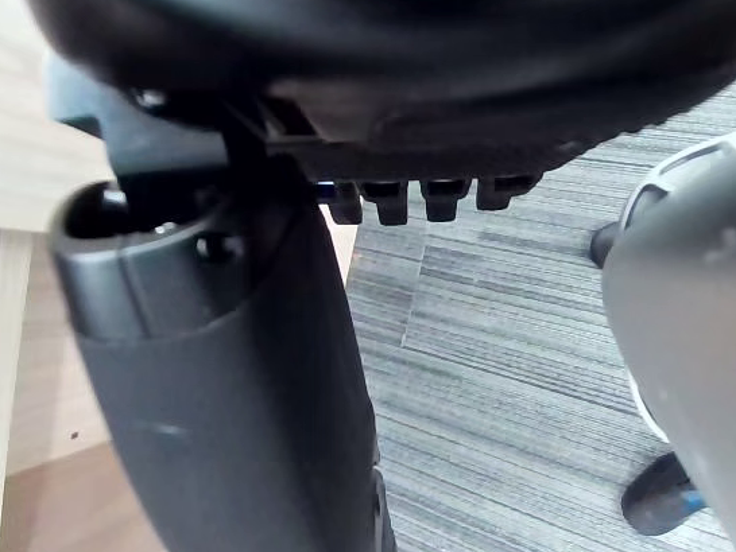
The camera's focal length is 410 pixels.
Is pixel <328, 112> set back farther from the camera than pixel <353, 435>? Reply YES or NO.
NO
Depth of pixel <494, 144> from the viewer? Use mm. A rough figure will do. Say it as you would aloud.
sixty millimetres
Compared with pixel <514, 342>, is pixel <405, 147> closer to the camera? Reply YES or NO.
YES
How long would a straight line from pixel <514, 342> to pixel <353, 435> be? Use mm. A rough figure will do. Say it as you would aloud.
five hundred forty-seven millimetres
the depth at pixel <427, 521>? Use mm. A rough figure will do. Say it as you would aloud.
six hundred twenty-three millimetres
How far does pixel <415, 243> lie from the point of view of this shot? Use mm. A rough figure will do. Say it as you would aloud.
six hundred thirty-two millimetres
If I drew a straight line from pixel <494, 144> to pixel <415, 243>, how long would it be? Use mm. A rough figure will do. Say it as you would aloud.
five hundred seventy-six millimetres
